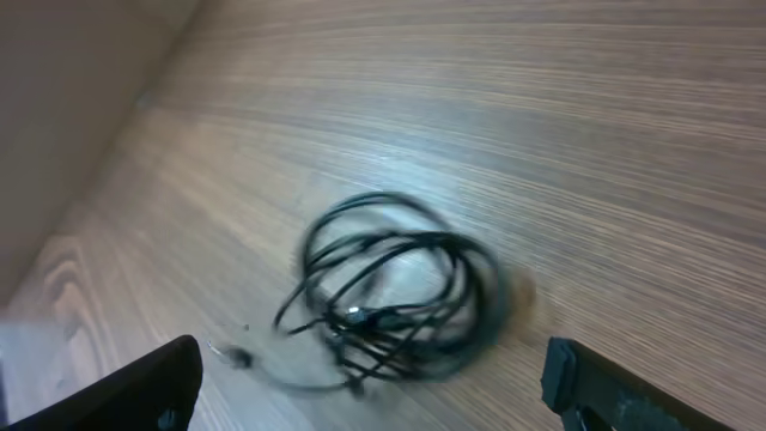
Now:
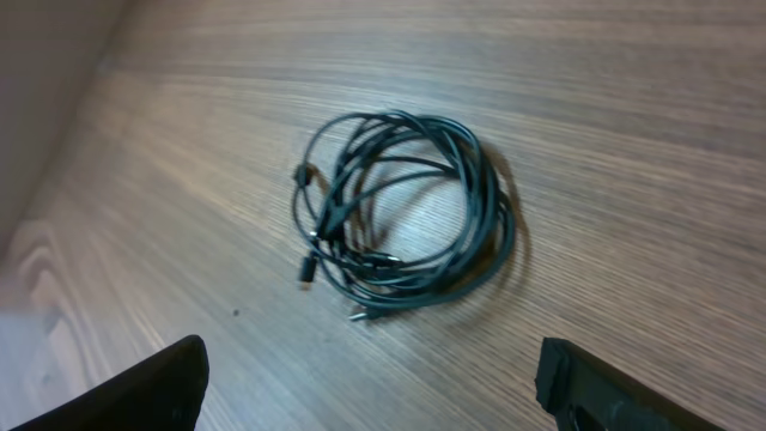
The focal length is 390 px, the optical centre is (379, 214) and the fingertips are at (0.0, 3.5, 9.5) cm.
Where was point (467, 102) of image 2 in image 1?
[455, 158]
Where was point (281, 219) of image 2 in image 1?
[293, 248]
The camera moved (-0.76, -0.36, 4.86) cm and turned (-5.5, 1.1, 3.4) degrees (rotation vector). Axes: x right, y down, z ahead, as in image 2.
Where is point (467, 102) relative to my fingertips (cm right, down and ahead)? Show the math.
Same point in image 1: (455, 158)
Lens distortion: small
Corrected for the turn = (455, 158) rotated by (5.5, -1.1, -3.4) degrees = (444, 115)
Disparity in x = 444 - 467 = -23 px
Pixels from centre = 444 - 379 = 65 px
Depth = (focal length * move right - pixels from centre * move ahead) / disparity = (390 * (-0.76) - 65 * 4.86) / (-23) = (-296.4 - 315.9) / (-23) = -612.3 / (-23) = 26.6 cm
Right of the camera = (x - centre x) * depth / focal length = (467 - 379) * 26.6 / 390 = 6.0 cm
Down from the camera = (y - centre y) * depth / focal length = (102 - 214) * 26.6 / 390 = -7.6 cm
Offset = (right, down, depth) - fingertips = (6.0, -7.6, 26.6) - (0.0, 3.5, 9.5) = (6.0, -11.1, 17.1) cm
Would closing now pinch that exact spot? no
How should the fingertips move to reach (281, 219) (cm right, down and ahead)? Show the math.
Same point in image 1: (293, 248)
Lens distortion: small
Corrected for the turn = (293, 248) rotated by (5.5, -1.1, -3.4) degrees = (287, 216)
Disparity in x = 287 - 281 = 6 px, too small to triangulate
Depth ≈ 32.6 cm
Right of the camera = (x - centre x) * depth / focal length = (281 - 379) * 32.6 / 390 = -8.2 cm
Down from the camera = (y - centre y) * depth / focal length = (219 - 214) * 32.6 / 390 = 0.4 cm
Offset = (right, down, depth) - fingertips = (-8.2, 0.4, 32.6) - (0.0, 3.5, 9.5) = (-8.2, -3.1, 23.1) cm
Would closing now pinch that exact spot? no
